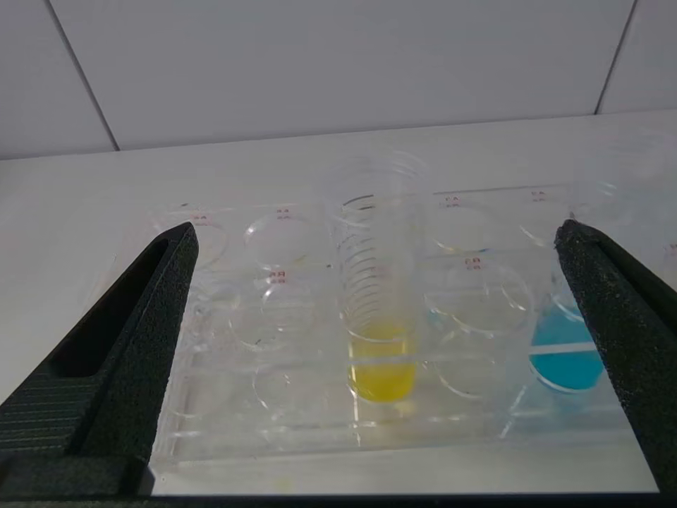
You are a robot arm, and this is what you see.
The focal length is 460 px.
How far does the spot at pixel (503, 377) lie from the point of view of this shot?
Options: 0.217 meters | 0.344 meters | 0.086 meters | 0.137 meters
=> 0.217 meters
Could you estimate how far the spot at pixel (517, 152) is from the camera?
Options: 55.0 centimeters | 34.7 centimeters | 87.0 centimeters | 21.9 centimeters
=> 34.7 centimeters
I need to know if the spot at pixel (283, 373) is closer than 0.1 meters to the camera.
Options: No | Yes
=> No
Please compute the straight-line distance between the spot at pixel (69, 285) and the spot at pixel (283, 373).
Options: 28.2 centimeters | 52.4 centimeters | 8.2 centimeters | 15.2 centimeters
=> 15.2 centimeters
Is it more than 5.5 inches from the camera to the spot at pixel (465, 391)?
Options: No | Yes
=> Yes
